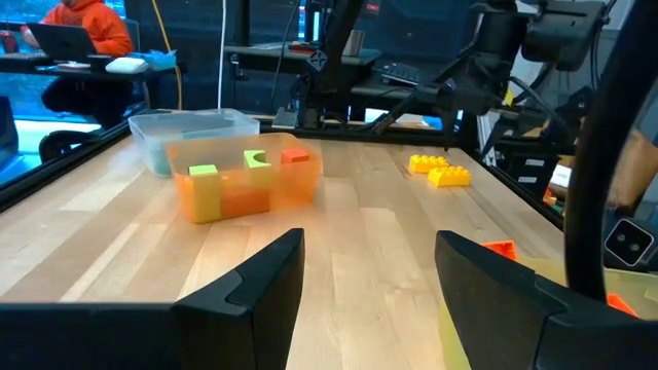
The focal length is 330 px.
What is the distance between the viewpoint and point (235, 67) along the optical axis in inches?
44.42

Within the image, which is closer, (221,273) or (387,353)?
(387,353)

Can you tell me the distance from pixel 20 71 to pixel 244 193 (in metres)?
2.165

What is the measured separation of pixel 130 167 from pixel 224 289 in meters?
0.558

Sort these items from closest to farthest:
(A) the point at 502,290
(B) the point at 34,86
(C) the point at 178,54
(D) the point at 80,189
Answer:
(A) the point at 502,290
(D) the point at 80,189
(C) the point at 178,54
(B) the point at 34,86

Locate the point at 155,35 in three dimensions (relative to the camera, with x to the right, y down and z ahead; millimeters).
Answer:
(-1502, -1305, 2809)

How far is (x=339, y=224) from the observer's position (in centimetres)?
42.9

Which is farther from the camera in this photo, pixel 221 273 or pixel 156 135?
pixel 156 135

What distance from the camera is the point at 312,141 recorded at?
2.377ft

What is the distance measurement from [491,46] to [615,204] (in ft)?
3.400

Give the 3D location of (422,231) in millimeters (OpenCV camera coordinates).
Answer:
(115, 55, 426)

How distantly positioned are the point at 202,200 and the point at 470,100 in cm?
35.6

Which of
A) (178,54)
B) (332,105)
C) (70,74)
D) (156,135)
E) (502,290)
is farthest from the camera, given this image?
(178,54)

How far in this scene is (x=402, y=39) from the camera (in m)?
3.331

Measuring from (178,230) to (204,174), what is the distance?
7.3cm

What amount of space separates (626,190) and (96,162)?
1.461 m

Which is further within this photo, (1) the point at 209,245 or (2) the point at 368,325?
(1) the point at 209,245

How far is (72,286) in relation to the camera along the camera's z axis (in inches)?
11.65

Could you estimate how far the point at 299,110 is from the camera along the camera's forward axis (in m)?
0.735

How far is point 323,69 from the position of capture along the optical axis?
667 mm

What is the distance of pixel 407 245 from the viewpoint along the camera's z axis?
39.7cm

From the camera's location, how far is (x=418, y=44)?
10.994 ft

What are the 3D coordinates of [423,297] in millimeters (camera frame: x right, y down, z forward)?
(87, 105, 319)
